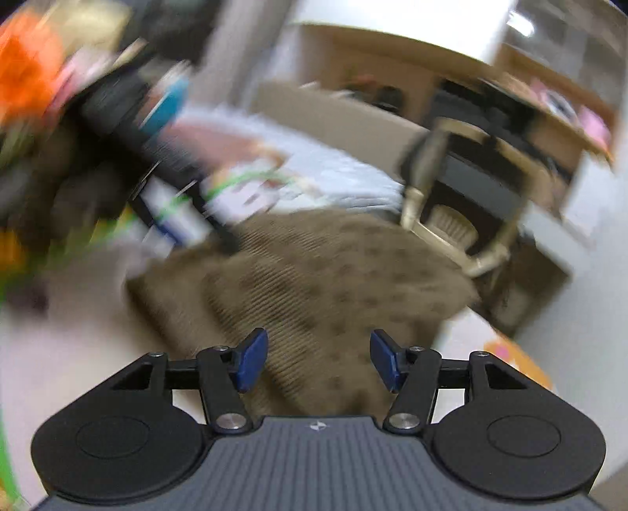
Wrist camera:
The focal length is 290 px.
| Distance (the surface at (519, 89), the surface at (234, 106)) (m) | 2.55 |
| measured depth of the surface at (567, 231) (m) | 1.06 |
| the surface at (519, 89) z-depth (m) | 1.31 |
